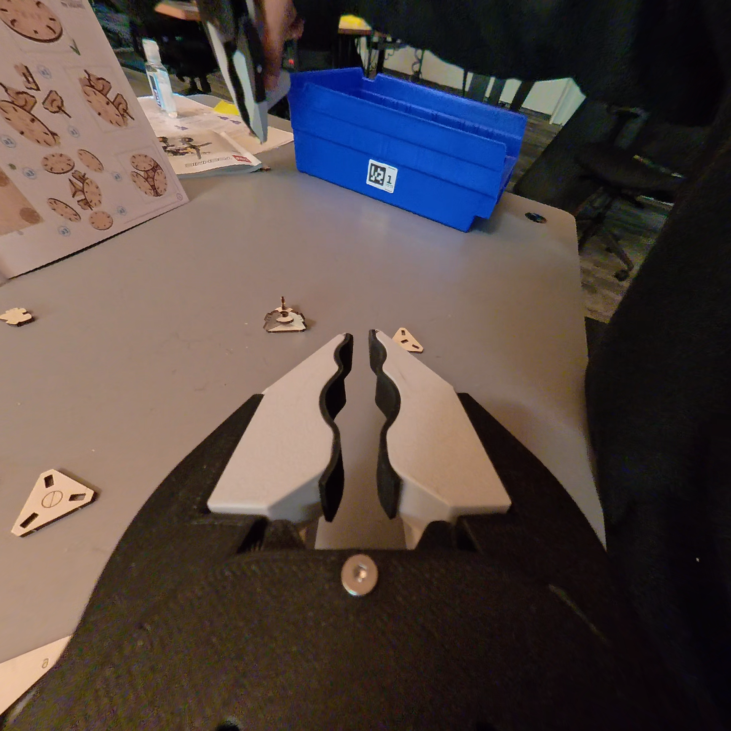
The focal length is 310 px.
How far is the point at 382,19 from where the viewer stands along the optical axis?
28.8 centimetres

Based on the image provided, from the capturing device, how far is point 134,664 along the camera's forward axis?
41 mm

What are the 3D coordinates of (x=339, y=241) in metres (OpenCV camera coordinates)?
(-0.029, -0.138, 0.342)

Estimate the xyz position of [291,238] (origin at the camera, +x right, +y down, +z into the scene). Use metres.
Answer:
(-0.080, -0.137, 0.331)

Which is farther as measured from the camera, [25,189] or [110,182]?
[110,182]

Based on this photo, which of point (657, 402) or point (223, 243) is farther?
point (223, 243)

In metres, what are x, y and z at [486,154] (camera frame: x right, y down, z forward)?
(0.131, -0.230, 0.333)

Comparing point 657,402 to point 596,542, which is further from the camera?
point 657,402

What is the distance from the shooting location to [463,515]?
0.207ft

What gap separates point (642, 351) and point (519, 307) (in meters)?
0.14

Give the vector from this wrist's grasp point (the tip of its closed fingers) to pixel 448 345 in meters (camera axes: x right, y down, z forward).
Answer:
(0.071, -0.002, 0.110)

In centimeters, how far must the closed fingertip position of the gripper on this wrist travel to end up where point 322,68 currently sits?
269.9

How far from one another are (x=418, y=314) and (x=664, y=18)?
0.27 m

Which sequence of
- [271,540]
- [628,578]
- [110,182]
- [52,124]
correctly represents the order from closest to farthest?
[271,540] < [628,578] < [52,124] < [110,182]

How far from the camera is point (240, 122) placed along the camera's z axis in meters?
0.54

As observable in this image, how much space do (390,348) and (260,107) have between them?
0.39 metres

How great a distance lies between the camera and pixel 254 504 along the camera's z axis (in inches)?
2.54

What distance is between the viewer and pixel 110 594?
51 mm

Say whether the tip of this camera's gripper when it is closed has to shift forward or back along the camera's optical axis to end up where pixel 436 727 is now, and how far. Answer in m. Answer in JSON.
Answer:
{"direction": "back", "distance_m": 0.116}

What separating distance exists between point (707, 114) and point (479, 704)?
42.5cm

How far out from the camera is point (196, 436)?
17.8 centimetres

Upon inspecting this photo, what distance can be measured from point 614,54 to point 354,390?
333 millimetres

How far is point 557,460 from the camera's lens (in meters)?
0.21

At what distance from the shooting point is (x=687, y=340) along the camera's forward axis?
15.4 cm

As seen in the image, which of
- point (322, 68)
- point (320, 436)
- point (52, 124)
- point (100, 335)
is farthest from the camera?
point (322, 68)

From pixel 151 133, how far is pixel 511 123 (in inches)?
18.59

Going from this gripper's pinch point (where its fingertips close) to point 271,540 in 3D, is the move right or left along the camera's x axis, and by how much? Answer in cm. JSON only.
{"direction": "left", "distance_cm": 1.8}
